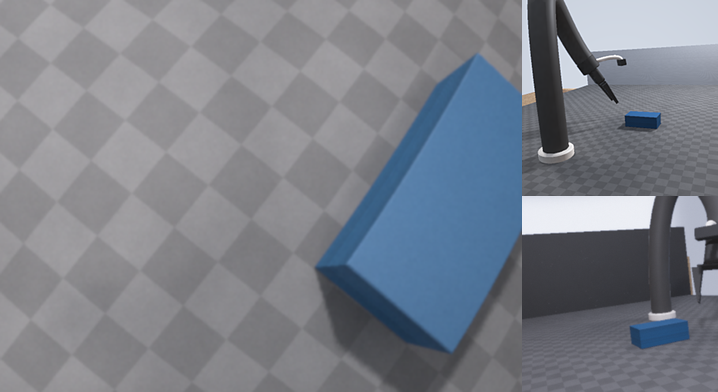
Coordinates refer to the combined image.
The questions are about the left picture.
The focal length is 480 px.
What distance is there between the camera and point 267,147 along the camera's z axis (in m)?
0.208

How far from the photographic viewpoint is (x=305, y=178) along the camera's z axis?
208mm

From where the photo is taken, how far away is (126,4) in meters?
0.208

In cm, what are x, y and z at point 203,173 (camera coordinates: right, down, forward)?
(-2.4, -1.0, 20.1)

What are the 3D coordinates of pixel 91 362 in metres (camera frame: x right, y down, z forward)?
(-0.067, 0.068, 0.180)

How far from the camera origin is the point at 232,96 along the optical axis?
8.23 inches

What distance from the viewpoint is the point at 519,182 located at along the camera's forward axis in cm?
18.3

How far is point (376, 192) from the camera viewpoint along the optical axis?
7.74 inches

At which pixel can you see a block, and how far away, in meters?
(444, 208), 0.174 meters

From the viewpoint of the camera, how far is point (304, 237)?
20.4 cm

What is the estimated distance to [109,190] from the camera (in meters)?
0.193
